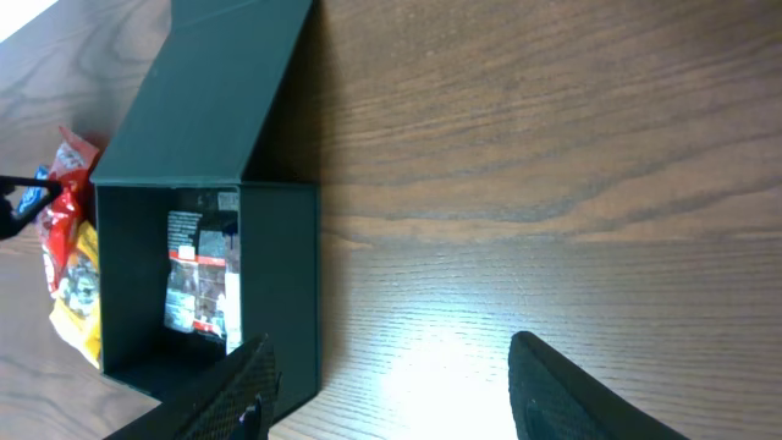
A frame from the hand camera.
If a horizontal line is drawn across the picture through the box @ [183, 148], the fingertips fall below it.
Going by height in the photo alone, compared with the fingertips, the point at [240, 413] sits lower.
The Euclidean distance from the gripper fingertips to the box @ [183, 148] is 276 mm.
